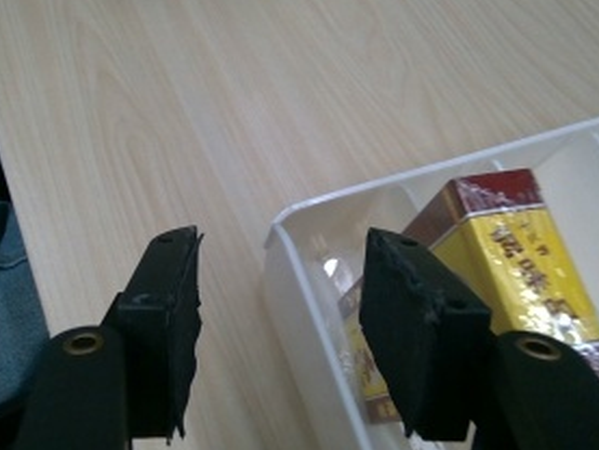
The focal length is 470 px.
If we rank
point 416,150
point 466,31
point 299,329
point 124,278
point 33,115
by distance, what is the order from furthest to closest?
point 466,31
point 416,150
point 33,115
point 124,278
point 299,329

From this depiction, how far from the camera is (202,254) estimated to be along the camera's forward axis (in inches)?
9.42

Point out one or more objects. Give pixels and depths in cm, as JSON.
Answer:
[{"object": "white plastic tray", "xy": [297, 295], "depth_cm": 20.1}]

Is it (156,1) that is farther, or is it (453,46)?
(453,46)

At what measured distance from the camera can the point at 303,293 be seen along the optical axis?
7.73 inches

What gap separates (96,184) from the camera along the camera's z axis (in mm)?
243

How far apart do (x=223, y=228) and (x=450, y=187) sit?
14.0 cm

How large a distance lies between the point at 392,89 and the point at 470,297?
0.836 ft

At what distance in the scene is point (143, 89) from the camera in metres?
0.274

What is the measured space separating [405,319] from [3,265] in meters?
0.305

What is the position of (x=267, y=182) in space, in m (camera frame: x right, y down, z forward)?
(-0.019, -0.024, 0.264)

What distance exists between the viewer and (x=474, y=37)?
34.4cm

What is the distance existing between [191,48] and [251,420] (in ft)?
0.731

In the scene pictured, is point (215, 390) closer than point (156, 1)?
Yes

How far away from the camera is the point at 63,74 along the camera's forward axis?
0.877ft

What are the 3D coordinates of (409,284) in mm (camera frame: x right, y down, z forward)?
(18, 10, 82)

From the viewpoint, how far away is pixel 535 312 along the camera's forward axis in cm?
12.1

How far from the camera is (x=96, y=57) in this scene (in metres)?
0.277
